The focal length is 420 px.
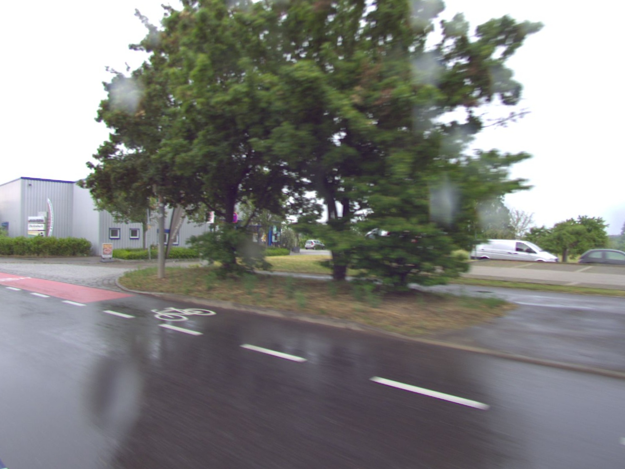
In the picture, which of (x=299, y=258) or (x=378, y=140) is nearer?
(x=378, y=140)

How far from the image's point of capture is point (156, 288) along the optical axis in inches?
398

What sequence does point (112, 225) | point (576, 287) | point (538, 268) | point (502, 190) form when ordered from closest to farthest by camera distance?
point (502, 190) → point (576, 287) → point (538, 268) → point (112, 225)

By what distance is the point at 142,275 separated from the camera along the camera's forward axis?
40.9 feet

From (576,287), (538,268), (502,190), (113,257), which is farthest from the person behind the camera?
(113,257)

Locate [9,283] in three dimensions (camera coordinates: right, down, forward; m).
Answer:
(-9.08, 1.43, 12.11)

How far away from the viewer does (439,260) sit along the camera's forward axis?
24.5 ft

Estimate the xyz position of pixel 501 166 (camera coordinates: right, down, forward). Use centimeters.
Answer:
(336, -118, 754)

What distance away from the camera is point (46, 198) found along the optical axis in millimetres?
32645

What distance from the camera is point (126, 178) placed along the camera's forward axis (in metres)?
11.5

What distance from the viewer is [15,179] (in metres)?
32.3

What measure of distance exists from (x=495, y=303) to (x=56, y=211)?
35324mm

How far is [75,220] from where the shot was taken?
1316 inches

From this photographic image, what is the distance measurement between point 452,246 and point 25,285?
1152 cm

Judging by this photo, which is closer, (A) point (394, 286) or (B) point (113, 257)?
(A) point (394, 286)

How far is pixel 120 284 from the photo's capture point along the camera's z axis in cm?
1129

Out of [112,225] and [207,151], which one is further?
[112,225]

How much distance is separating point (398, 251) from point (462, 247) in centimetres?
106

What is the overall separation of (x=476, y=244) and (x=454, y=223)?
1.88 feet

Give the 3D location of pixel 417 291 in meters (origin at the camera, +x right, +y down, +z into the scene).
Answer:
(2.08, 1.10, 8.34)

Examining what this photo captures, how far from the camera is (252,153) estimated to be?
11.5 metres

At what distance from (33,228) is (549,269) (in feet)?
108

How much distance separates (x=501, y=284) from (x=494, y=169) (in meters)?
4.89
